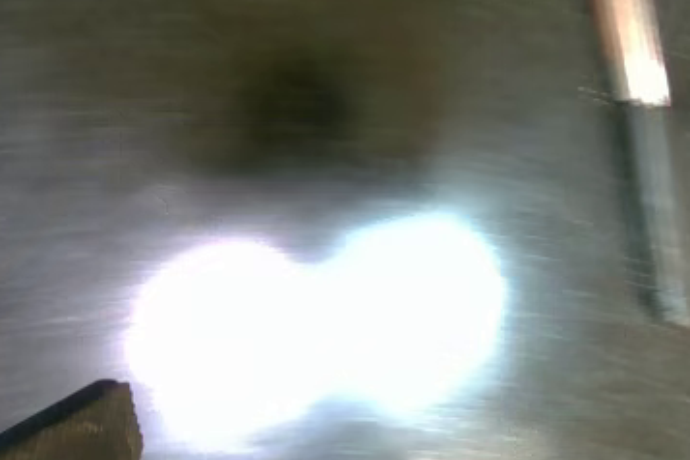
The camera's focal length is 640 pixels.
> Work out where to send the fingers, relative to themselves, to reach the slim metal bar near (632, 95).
2.5 inches right, 0.1 inches up and 5.2 inches forward, relative to the hand.
